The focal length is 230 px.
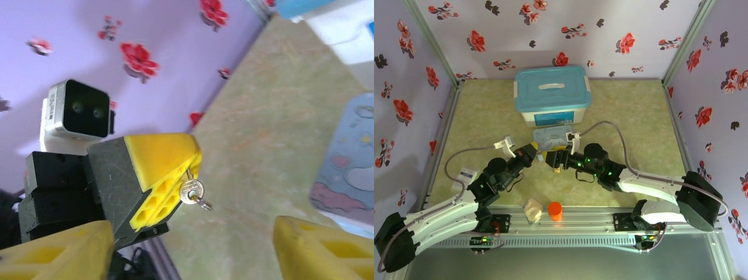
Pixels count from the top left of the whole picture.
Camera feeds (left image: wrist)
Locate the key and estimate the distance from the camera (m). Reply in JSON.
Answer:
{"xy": [191, 191], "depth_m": 0.135}

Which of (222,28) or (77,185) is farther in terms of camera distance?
(222,28)

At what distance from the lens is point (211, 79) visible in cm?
72.5

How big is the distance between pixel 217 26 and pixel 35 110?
56.3 centimetres

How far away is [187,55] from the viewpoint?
68.0 centimetres

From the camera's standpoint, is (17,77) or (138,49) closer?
(17,77)

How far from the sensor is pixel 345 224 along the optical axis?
196 mm

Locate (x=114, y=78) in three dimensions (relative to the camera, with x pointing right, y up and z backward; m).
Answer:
(-0.199, 0.166, -0.612)

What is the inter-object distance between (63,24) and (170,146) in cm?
58.1

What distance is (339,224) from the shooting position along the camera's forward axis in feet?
0.686

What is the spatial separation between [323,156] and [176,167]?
26.1cm

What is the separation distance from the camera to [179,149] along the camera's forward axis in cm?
13.0

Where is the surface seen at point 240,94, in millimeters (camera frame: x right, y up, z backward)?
(128, 113, -561)

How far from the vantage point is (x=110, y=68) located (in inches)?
23.73

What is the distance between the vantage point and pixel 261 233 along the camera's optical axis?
31.1 centimetres

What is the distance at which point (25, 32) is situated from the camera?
0.519m

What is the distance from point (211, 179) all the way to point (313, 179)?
201 mm

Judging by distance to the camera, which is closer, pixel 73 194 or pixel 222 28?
pixel 73 194
